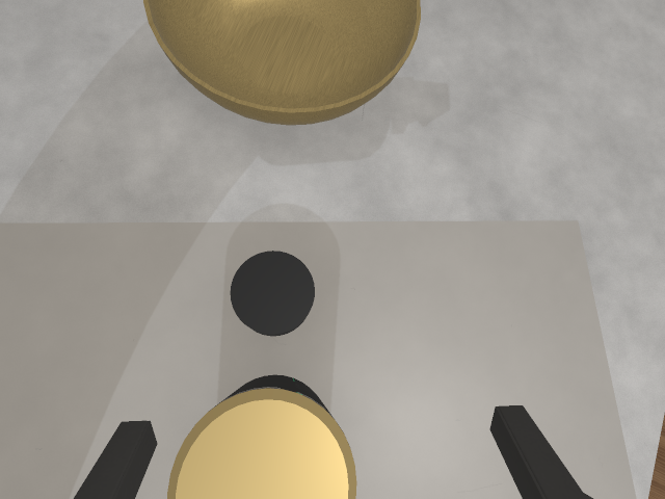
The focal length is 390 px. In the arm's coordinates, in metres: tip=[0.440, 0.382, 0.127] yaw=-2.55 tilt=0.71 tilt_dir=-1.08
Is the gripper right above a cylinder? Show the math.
Cylinder: pixel (272, 292)
Where the gripper would land if it went straight down: (313, 403)
Offset right in the image ~ -0.020 m
Offset up in the image ~ 0.058 m
Image right, in the arm's axes = (cos(yaw), sin(yaw)) = (cos(-2.55), sin(-2.55)) = (-0.830, -0.558)
Image up, in the arm's axes = (-sin(yaw), cos(yaw)) = (0.558, -0.830)
Move = offset right * image right + offset up * image up = -0.020 * (-0.830, -0.558) + 0.058 * (0.558, -0.830) = (0.049, -0.037) m
Goal = tip + move = (0.440, 0.382) + (0.049, -0.037) = (0.489, 0.345) m
Distance to move = sqrt(0.049**2 + (-0.037)**2) = 0.061 m
Lined up (within 0.02 m)? 0.061 >= 0.02, so no
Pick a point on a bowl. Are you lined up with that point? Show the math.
Bowl: pixel (287, 52)
Where the gripper would land if it went straight down: (313, 403)
Offset right in the image ~ -0.010 m
Offset up in the image ~ 0.265 m
Image right, in the arm's axes = (cos(yaw), sin(yaw)) = (cos(-2.55), sin(-2.55)) = (-0.830, -0.558)
Image up, in the arm's axes = (-sin(yaw), cos(yaw)) = (0.558, -0.830)
Move = offset right * image right + offset up * image up = -0.010 * (-0.830, -0.558) + 0.265 * (0.558, -0.830) = (0.156, -0.214) m
Goal = tip + move = (0.440, 0.382) + (0.156, -0.214) = (0.596, 0.168) m
Distance to move = sqrt(0.156**2 + (-0.214)**2) = 0.265 m
Lined up (within 0.02 m)? 0.265 >= 0.02, so no
